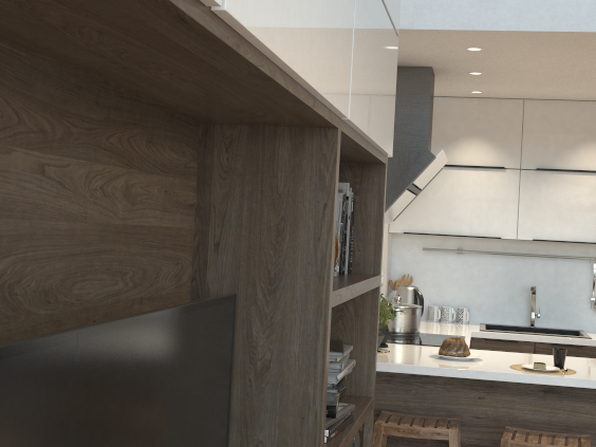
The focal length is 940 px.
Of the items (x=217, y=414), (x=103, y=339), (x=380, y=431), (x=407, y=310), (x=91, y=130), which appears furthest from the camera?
(x=407, y=310)

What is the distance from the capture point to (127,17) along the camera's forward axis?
3.39 feet

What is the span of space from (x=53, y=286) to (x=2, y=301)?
151mm

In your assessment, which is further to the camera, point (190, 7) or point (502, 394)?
point (502, 394)

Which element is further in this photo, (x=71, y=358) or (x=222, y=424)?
(x=222, y=424)

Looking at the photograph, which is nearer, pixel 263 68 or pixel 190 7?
pixel 190 7

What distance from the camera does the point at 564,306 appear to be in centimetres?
649

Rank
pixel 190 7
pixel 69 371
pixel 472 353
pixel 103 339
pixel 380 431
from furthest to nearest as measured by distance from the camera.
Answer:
pixel 472 353 → pixel 380 431 → pixel 103 339 → pixel 69 371 → pixel 190 7

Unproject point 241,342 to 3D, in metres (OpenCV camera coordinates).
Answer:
(-0.12, 0.26, 2.07)

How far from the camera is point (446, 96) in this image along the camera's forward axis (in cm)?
636

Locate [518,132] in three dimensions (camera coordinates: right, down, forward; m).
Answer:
(1.48, -0.61, 6.26)

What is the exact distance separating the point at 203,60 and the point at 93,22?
0.23 meters

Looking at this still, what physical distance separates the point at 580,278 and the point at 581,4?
2750mm

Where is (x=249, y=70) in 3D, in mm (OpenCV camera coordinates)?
(-68, -219, 1337)

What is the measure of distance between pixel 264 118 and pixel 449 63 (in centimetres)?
340

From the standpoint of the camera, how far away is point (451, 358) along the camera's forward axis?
4.55 metres

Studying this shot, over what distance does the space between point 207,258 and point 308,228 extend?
24 centimetres

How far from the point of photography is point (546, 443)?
3989 mm

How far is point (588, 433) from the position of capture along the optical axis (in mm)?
4361

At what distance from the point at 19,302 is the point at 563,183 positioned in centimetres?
534

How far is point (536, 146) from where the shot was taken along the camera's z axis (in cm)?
623

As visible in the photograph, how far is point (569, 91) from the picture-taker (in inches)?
230

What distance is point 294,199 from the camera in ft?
6.73
